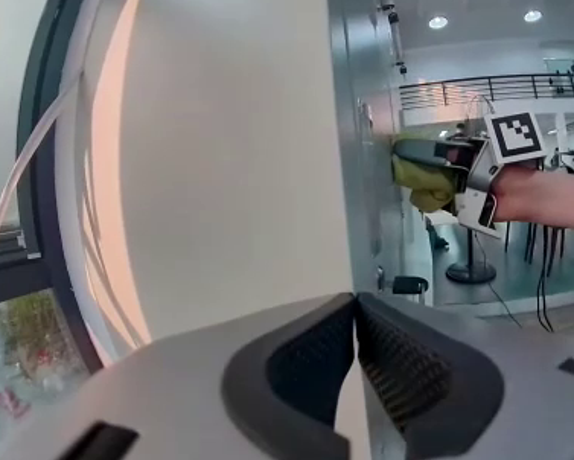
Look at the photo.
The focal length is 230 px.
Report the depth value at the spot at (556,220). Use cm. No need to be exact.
15 cm
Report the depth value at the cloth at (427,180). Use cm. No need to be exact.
26 cm
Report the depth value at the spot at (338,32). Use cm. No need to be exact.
9 cm
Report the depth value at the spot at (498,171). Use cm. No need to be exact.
18 cm
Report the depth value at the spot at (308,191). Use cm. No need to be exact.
11 cm
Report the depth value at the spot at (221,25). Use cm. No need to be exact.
11 cm
